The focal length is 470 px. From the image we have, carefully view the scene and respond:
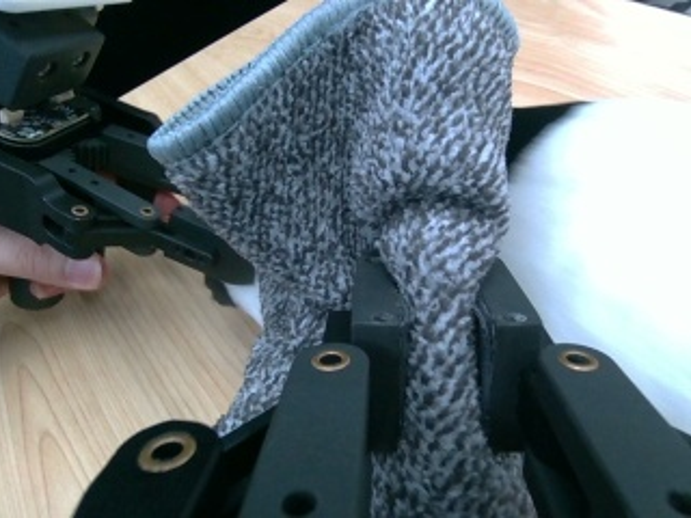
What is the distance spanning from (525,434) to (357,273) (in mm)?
42

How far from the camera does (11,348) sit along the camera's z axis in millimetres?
284

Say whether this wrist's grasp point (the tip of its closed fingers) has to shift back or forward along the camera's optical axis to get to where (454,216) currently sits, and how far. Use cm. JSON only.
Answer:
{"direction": "back", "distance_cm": 2.5}

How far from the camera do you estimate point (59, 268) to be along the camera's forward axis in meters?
0.203

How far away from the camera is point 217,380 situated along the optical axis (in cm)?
23.6

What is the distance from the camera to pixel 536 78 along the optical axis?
309 millimetres

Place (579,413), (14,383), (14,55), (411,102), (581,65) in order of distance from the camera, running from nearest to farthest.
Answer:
1. (579,413)
2. (411,102)
3. (14,55)
4. (14,383)
5. (581,65)

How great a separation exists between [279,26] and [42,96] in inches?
11.54

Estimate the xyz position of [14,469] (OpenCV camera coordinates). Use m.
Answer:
(-0.158, 0.101, 0.238)

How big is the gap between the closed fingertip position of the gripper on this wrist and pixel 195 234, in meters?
0.107

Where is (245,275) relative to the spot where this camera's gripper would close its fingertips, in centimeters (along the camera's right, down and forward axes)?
(-5.8, -0.2, 7.9)

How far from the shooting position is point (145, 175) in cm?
22.0

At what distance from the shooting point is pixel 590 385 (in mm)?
64

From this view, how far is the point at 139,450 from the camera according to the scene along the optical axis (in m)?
0.060

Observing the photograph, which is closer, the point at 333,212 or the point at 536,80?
the point at 333,212

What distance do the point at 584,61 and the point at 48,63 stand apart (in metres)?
0.308

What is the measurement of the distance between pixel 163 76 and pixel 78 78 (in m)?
0.247

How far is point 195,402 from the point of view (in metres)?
0.232

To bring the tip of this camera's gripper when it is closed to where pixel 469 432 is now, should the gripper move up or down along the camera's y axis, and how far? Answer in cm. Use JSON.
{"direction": "down", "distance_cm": 2.0}

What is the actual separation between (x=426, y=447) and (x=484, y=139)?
55 mm

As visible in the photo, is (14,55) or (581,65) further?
(581,65)

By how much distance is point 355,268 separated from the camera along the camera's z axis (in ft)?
0.314

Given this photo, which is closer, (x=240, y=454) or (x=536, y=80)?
(x=240, y=454)

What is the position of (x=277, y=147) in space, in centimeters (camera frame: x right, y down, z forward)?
(-1.3, -2.2, 9.4)

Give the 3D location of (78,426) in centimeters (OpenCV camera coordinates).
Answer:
(-13.1, 8.3, 24.2)

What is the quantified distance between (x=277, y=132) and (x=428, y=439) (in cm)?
6.3

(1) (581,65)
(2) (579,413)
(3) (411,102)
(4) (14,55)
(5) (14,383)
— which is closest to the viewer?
(2) (579,413)
